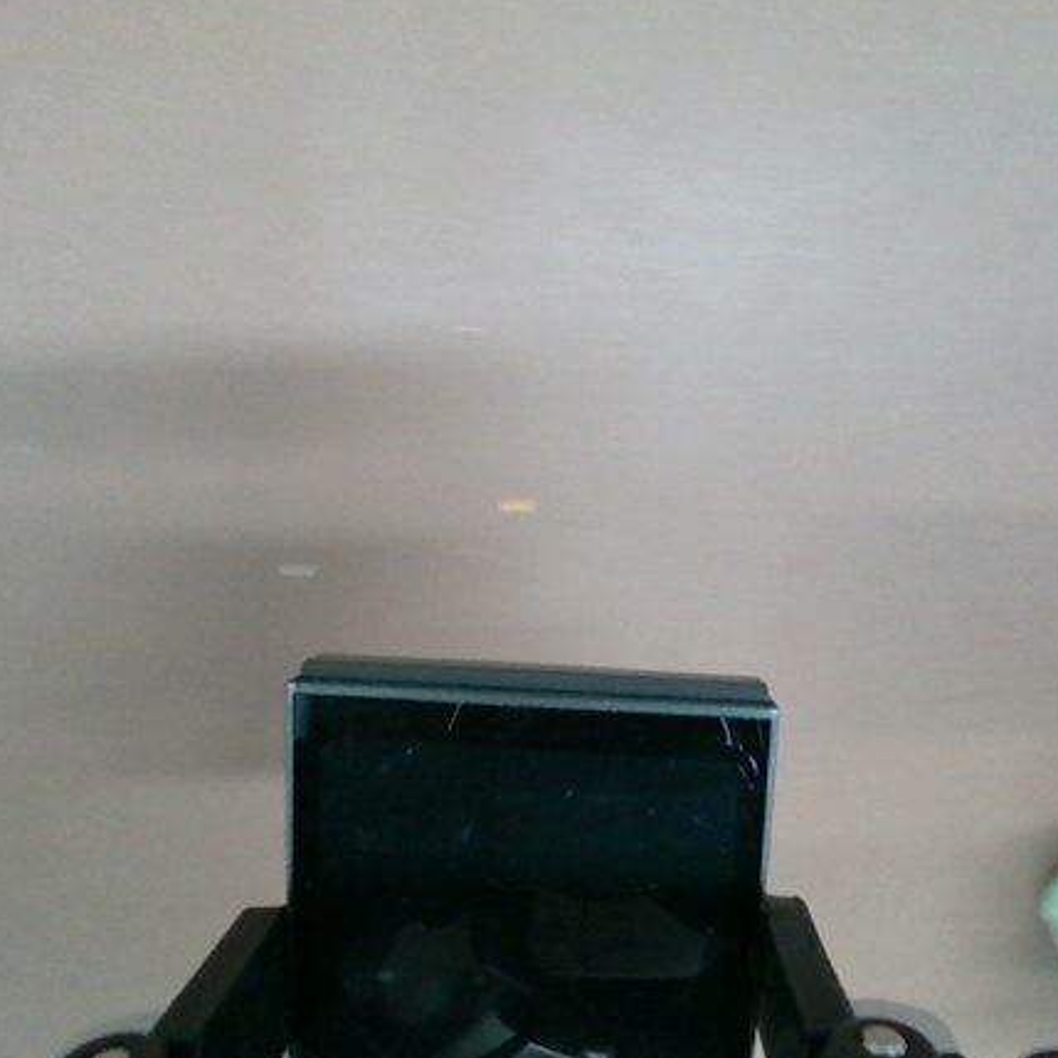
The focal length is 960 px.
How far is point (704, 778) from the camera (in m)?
0.140
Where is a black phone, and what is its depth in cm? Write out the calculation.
Pixel: (526, 847)
Opposite edges: (292, 914), (758, 914)
Apparent size = 758 − 292 = 466 px
True size ≈ 7.1 cm
Distance = focal length × true size / apparent size = 960 × 7.1 / 466 = 14.6 cm
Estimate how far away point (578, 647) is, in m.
0.361
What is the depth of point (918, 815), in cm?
39.2
